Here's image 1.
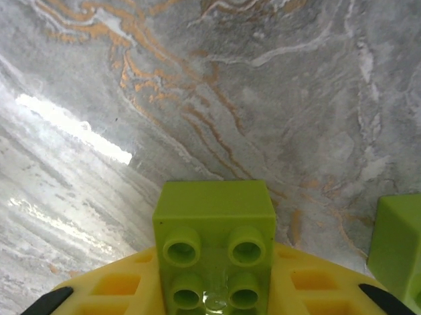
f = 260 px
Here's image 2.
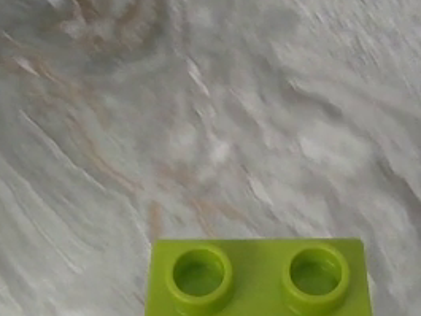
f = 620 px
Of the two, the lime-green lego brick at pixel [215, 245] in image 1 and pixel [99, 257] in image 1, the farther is pixel [99, 257] in image 1.
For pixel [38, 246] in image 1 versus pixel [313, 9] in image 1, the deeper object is pixel [38, 246] in image 1.
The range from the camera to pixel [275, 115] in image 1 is 7 centimetres.
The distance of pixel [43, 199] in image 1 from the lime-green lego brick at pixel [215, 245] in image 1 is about 6 centimetres.
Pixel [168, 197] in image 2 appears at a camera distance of 20 centimetres.
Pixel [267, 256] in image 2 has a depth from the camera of 9 centimetres.
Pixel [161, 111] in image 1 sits 7 centimetres from the camera.
